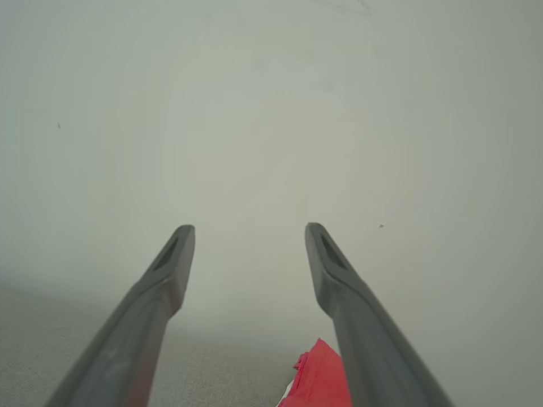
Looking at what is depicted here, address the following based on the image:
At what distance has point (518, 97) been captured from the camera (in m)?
0.436

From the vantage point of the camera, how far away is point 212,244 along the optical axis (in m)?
0.497

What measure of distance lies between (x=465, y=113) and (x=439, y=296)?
31.5 cm

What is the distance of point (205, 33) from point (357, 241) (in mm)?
411

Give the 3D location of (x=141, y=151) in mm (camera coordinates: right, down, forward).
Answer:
(-218, -88, 466)

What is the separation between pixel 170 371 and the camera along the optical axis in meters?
0.322

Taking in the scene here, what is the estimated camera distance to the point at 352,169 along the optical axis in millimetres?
464

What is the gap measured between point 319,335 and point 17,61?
71.7 centimetres

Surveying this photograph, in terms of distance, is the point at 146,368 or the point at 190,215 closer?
the point at 146,368

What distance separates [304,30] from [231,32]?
0.348 ft

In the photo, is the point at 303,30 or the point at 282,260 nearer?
the point at 303,30

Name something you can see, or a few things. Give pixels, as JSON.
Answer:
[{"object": "garment", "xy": [319, 375]}]

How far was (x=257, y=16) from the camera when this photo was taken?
0.419 meters

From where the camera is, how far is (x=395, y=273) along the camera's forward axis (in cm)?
49.9

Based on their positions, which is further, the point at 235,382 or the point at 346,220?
the point at 346,220

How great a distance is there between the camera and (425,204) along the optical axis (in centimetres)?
47.4

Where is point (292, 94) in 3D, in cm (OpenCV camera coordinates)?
(3.2, -16.7, 44.1)

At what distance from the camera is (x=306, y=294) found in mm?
512
